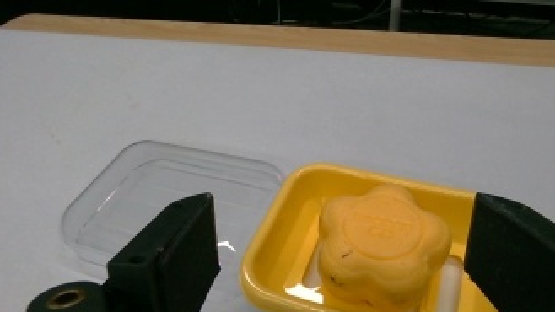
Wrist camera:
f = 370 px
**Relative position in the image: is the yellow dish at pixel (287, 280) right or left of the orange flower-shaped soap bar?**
left

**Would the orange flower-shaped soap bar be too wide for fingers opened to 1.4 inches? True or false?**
true

